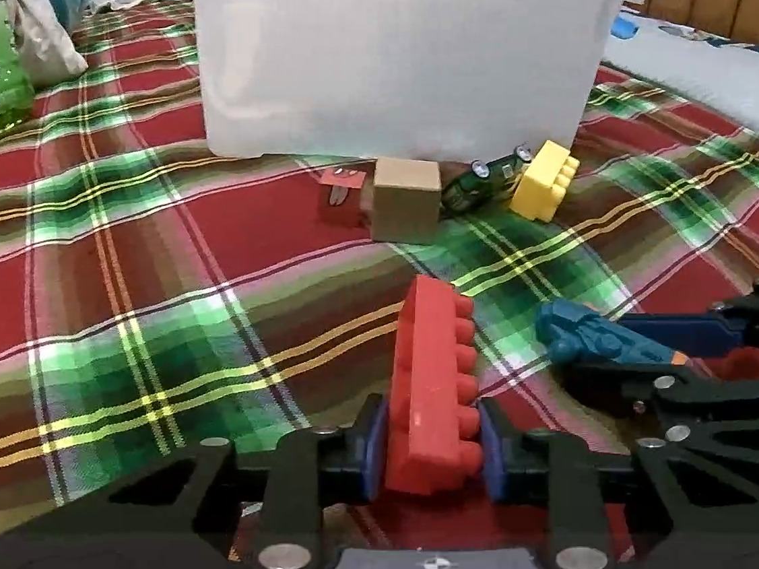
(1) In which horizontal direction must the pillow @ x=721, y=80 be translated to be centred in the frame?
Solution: left
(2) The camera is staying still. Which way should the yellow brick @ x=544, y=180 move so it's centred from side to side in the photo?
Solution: left
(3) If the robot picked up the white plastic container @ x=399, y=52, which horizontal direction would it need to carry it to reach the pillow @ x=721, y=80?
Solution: right
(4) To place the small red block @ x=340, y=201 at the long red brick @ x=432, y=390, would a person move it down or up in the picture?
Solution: down
